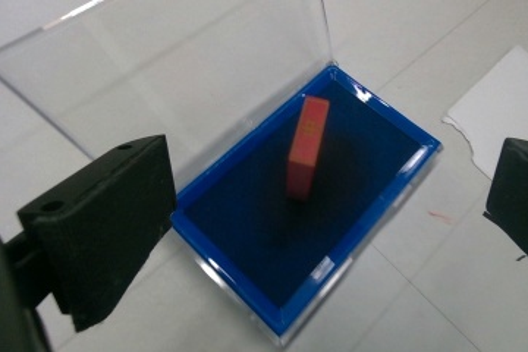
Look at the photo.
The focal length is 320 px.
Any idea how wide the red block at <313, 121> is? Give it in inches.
It's about 0.4 inches across.
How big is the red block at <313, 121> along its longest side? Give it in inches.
It's 1.9 inches long.
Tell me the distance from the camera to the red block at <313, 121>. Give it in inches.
About 5.2 inches from the camera.
